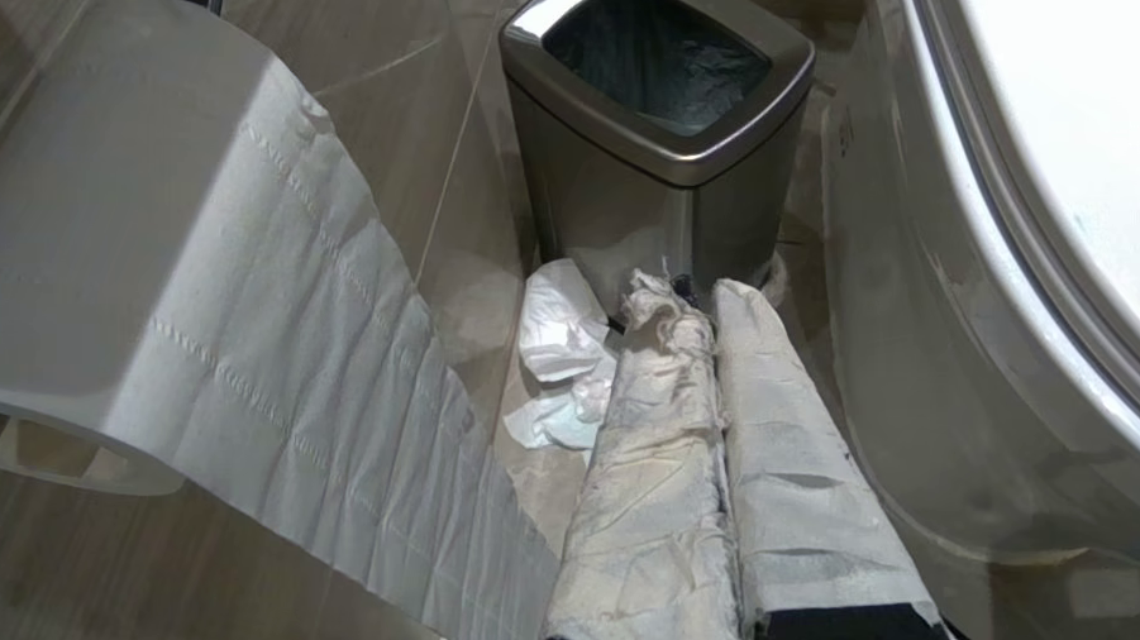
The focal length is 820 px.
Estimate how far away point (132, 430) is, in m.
0.164
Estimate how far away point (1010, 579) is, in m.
0.725
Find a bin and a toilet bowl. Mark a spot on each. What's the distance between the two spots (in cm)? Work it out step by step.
Bin: pixel (659, 70), depth ≈ 75.3 cm
Toilet bowl: pixel (1133, 114), depth ≈ 38.5 cm
Offset in the image plane ≈ 25.6 cm
Depth offset = 75.3 - 38.5 = 36.8 cm
Total distance = √(offset in the image plane² + depth offset²) = √(25.6² + 36.8²) = 44.8 cm
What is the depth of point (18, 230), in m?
0.165
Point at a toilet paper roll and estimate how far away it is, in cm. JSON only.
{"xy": [160, 304], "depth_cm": 17.0}
